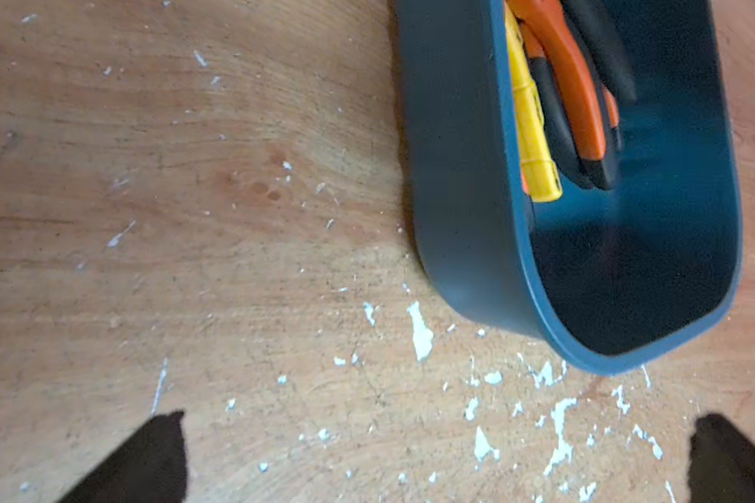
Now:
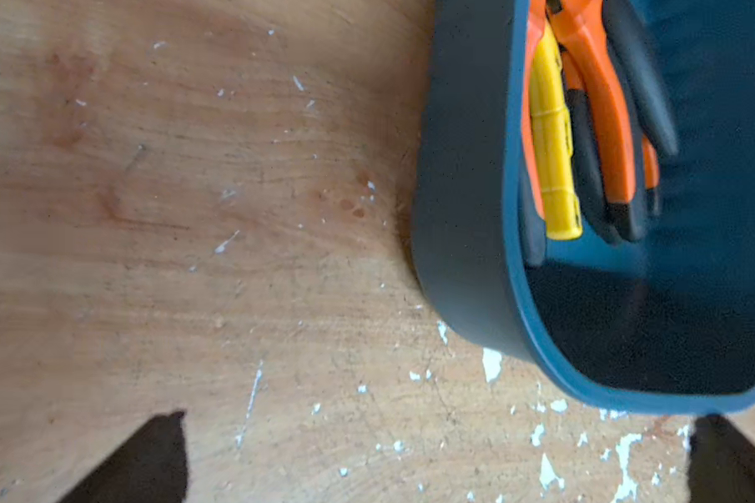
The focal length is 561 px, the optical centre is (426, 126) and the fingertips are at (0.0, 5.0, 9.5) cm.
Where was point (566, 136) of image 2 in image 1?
[536, 106]
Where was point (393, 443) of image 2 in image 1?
[317, 432]
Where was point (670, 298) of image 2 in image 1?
[638, 244]
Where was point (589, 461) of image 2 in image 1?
[524, 430]
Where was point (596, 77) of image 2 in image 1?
[556, 45]
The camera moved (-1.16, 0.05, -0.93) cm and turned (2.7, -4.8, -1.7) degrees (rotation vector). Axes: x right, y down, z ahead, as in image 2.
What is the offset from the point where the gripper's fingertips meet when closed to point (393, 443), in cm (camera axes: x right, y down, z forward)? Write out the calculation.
In image 1: (317, 432)
Lens distortion: small
Without the rotation = (317, 432) rotated by (-2.7, 4.8, 1.7) degrees = (353, 460)
Shift in x = 353 - 393 = -40 px
Pixels from centre = 353 - 426 = -73 px
Depth = (focal length × move right - pixels from centre × move ahead) / shift = (561 × (-1.16) - (-73) × (-0.93)) / (-40) = (-650.76 - 67.89) / (-40) = -718.65 / (-40) = 18.0 cm
Right of the camera ≈ -1.1 cm
Down from the camera ≈ 9.6 cm
Offset = (right, down, depth) - fingertips = (-1.1, 9.6, 18.0) - (0.0, 5.0, 9.5) = (-1.1, 4.6, 8.5) cm
Between the fingers? no
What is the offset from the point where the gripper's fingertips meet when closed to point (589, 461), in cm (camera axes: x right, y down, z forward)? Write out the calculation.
In image 1: (524, 430)
Lens distortion: small
Without the rotation = (524, 430) rotated by (-2.7, 4.8, 1.7) degrees = (567, 475)
Shift in x = 567 - 589 = -22 px
Pixels from centre = 567 - 426 = 141 px
Depth = (focal length × move right - pixels from centre × move ahead) / shift = (561 × (-1.16) - 141 × (-0.93)) / (-22) = (-650.76 - (-131.13)) / (-22) = -519.63 / (-22) = 23.6 cm
Right of the camera ≈ 6.9 cm
Down from the camera ≈ 13.2 cm
Offset = (right, down, depth) - fingertips = (6.9, 13.2, 23.6) - (0.0, 5.0, 9.5) = (6.9, 8.2, 14.1) cm
Between the fingers? no
